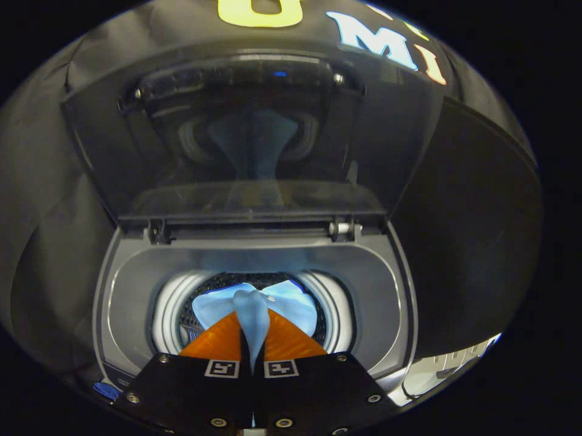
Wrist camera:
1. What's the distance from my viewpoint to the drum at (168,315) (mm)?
198
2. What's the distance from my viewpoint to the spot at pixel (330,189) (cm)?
21.7
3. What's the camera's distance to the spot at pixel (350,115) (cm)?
14.8
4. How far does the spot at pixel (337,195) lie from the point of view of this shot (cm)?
22.4
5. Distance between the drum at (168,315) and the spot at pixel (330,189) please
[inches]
10.9
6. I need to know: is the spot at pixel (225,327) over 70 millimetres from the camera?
yep
